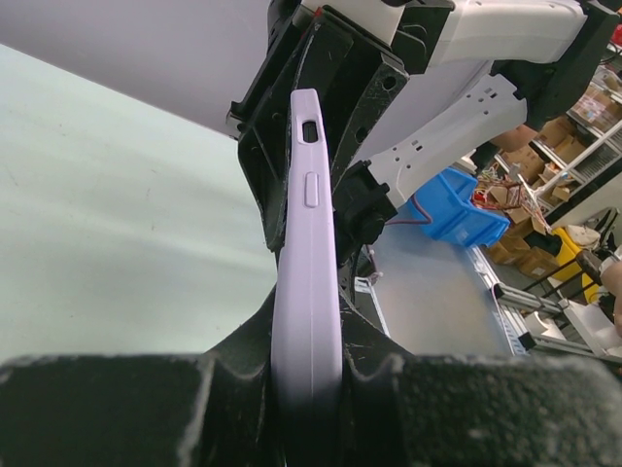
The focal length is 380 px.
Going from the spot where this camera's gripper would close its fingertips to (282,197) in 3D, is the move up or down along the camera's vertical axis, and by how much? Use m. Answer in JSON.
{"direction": "up", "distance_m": 0.040}

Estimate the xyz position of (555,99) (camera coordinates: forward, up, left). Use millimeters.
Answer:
(424, 154, -272)

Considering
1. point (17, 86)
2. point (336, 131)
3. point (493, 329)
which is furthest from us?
point (493, 329)

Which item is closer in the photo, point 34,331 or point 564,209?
point 34,331

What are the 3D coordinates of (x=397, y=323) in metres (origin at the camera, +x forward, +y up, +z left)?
(0.580, -0.133, -0.128)

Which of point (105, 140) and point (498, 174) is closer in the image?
point (105, 140)

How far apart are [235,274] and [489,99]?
36.5 cm

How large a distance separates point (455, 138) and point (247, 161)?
0.298m

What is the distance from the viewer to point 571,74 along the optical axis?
1.318ft

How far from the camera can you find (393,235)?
2.550 ft

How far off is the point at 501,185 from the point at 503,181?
0.095 meters

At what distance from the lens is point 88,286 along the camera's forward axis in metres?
0.351

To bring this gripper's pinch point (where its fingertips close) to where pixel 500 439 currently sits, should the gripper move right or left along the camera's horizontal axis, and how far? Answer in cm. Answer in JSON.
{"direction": "right", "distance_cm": 1.7}

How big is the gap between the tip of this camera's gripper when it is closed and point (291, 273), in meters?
0.068

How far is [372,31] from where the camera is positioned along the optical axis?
0.220 metres

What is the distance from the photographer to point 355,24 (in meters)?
0.217

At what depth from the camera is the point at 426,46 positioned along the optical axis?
309mm

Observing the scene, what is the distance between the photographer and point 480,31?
337 mm

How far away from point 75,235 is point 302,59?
12.10 inches

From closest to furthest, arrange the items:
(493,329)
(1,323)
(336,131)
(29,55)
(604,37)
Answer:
(336,131) < (1,323) < (604,37) < (29,55) < (493,329)

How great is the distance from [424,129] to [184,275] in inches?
13.34

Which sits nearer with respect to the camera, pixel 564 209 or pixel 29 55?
pixel 29 55

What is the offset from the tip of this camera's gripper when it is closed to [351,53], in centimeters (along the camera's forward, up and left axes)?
(6.7, 12.2, -2.3)

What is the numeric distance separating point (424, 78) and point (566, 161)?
3906 millimetres

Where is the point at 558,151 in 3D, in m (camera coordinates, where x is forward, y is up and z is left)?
(3.921, 0.887, -2.543)

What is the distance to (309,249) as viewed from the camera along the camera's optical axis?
8.6cm

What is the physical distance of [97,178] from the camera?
17.53 inches
